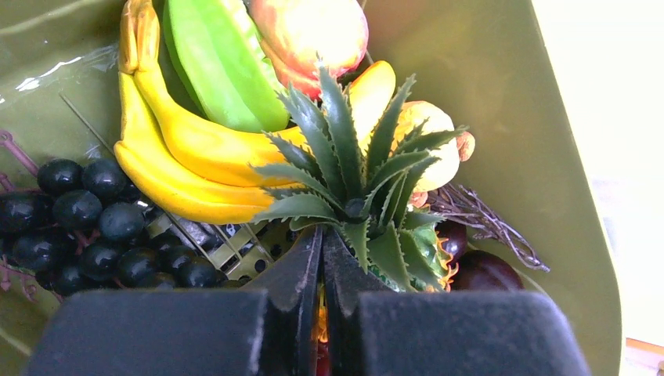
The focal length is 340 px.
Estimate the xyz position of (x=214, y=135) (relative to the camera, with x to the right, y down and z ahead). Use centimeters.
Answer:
(-5.0, -2.5, 15.2)

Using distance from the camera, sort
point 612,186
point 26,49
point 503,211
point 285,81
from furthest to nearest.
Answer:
point 612,186
point 503,211
point 285,81
point 26,49

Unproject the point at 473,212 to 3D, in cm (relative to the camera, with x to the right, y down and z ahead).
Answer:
(10.9, 1.6, 25.0)

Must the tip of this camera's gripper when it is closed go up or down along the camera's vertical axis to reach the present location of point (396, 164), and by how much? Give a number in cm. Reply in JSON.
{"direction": "up", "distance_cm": 2.8}

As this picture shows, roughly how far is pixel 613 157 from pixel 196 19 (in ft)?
1.60

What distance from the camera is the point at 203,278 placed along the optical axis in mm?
152

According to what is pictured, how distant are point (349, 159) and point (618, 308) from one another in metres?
0.24

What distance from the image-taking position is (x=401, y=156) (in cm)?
12.1

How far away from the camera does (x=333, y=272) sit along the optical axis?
0.09 m

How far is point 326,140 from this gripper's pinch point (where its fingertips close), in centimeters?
4.5

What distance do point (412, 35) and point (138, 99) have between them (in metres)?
0.16

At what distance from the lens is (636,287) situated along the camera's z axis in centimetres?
41.2

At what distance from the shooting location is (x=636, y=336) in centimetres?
38.9

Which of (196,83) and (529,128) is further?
(529,128)

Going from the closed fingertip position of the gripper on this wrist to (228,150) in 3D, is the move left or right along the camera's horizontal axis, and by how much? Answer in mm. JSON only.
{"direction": "left", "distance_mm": 42}

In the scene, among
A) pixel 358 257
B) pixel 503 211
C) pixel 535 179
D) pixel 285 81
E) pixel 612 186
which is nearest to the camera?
pixel 358 257

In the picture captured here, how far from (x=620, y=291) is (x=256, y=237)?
0.832 feet

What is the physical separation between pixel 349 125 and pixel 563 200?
0.18 metres

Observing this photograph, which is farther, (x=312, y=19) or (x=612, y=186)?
(x=612, y=186)

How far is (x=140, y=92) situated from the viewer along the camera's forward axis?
0.16 meters

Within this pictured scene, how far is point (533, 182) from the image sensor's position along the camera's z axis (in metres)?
0.22

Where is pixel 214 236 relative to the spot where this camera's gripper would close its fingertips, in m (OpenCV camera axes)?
(-0.070, 0.010, 0.071)

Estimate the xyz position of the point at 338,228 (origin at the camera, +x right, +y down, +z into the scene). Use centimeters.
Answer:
(0.5, 1.4, 13.0)

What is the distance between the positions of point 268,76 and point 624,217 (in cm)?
52.9

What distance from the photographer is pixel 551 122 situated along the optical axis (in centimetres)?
19.4

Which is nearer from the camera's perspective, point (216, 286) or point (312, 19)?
point (216, 286)

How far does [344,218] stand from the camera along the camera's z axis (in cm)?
12.7
